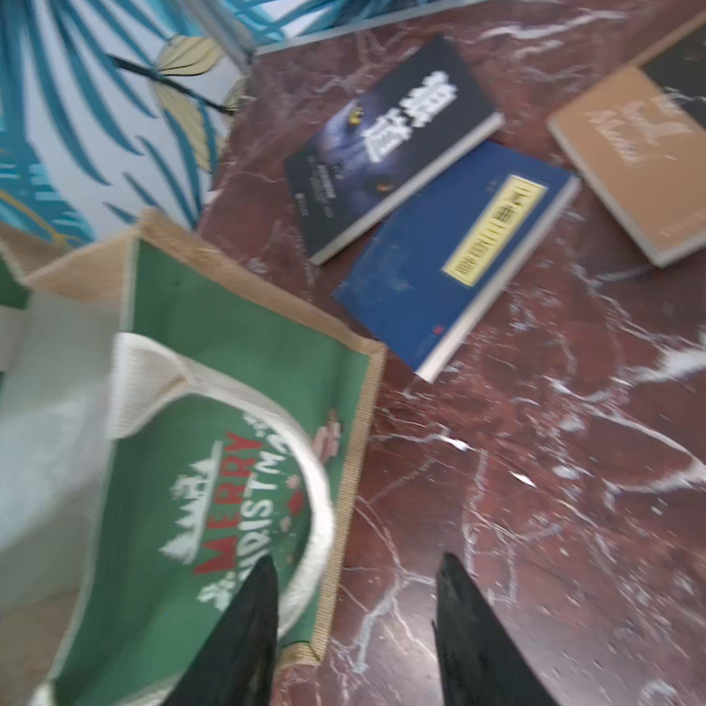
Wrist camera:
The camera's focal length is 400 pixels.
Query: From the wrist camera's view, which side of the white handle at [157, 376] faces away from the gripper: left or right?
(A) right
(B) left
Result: B
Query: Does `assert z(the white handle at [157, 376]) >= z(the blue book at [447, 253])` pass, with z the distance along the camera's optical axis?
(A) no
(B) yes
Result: A
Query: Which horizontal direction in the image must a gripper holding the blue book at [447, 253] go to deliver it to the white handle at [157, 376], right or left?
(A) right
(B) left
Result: B
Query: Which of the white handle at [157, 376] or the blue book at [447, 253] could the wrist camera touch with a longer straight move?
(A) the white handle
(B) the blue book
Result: B
